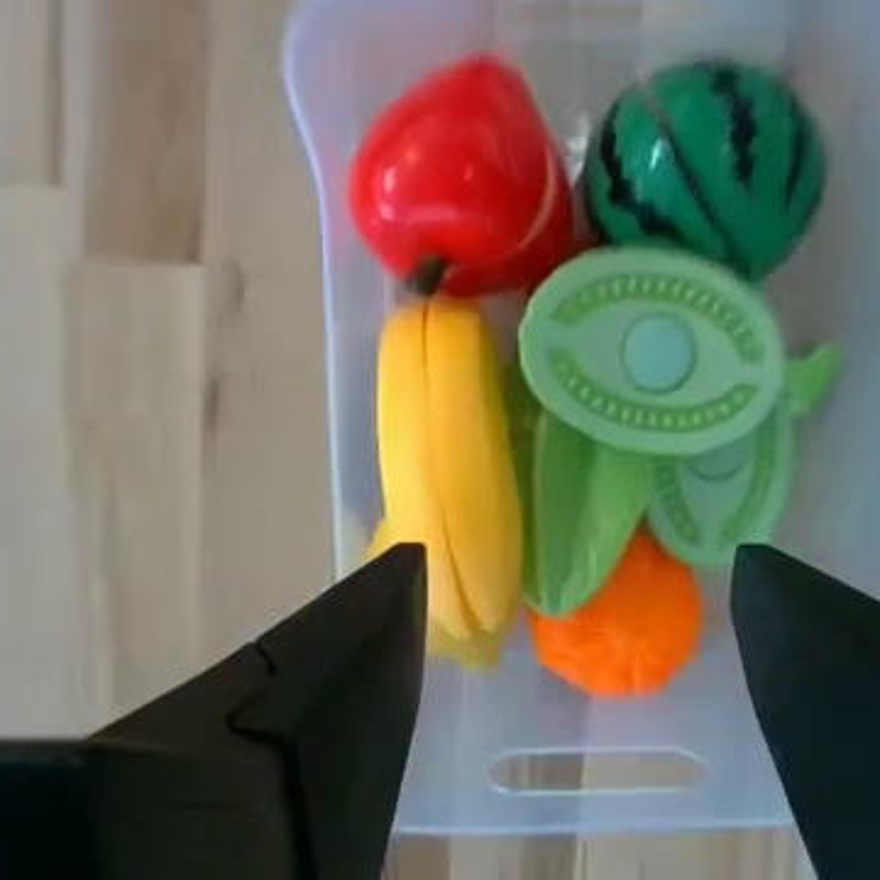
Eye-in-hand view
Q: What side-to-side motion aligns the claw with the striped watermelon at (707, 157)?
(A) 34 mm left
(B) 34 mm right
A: B
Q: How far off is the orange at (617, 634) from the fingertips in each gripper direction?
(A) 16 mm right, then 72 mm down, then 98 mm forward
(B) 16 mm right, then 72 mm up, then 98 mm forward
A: A
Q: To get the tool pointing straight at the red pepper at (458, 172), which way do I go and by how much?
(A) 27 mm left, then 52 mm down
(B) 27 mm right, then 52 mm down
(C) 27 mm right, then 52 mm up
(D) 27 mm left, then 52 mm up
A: D
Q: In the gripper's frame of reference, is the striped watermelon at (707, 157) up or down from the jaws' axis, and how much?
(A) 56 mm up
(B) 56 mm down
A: A
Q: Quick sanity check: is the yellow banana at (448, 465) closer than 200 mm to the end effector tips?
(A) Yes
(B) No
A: A
